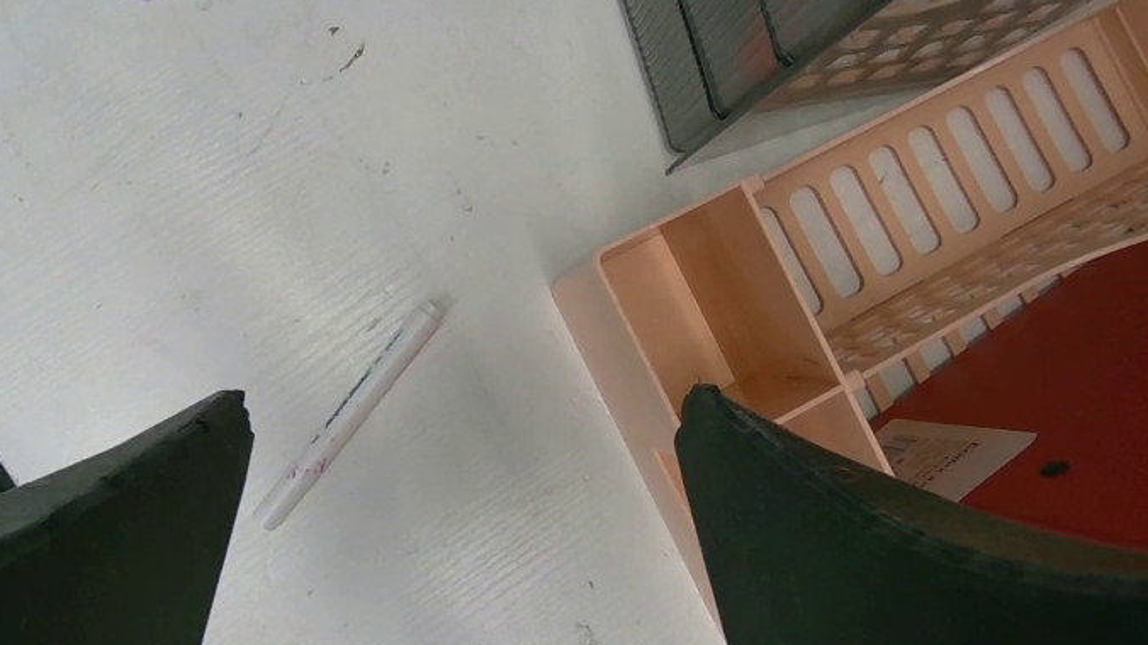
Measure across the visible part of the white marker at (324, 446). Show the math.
True span ≈ 12.3 cm
Opposite edges: (262, 524), (435, 308)
Span in the image = √((435 − 262)² + (524 − 308)²) = 277 px
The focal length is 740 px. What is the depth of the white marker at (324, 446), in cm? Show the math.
Distance from the camera = focal length × true span / span in the image = 740 × 12.3 / 277 = 32.9 cm
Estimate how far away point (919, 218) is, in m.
0.362
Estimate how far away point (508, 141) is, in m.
0.350
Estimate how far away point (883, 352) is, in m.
0.277
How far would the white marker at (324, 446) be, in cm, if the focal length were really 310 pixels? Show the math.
Distance from the camera = focal length × true span / span in the image = 310 × 12.3 / 277 = 13.8 cm
